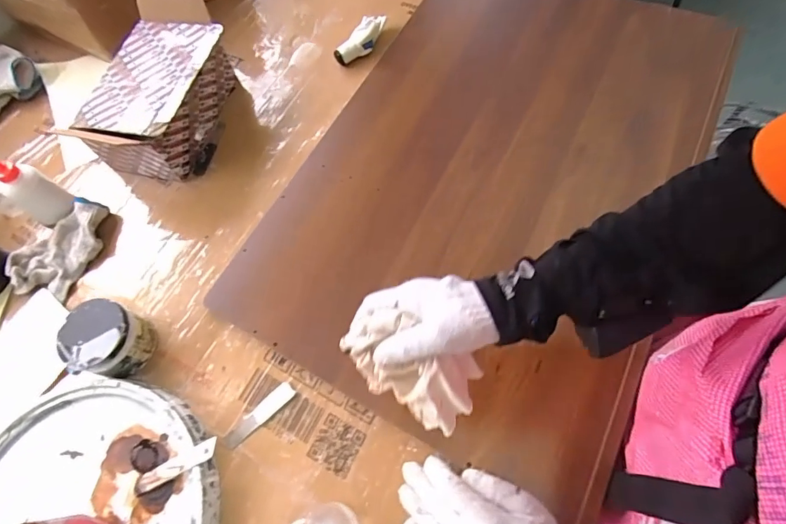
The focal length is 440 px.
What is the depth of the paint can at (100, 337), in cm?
54.7
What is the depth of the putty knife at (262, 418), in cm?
51.8
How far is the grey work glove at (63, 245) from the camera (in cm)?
65.0
